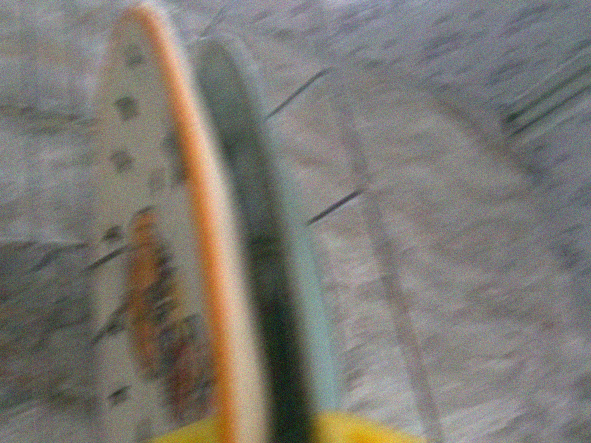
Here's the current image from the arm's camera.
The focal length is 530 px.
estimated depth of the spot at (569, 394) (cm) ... 49.4
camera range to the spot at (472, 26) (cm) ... 55.5
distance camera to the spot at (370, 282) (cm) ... 41.2
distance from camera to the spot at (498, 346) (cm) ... 46.5
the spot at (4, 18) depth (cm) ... 33.0
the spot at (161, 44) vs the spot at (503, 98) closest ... spot at (161, 44)
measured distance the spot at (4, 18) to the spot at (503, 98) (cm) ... 57.4
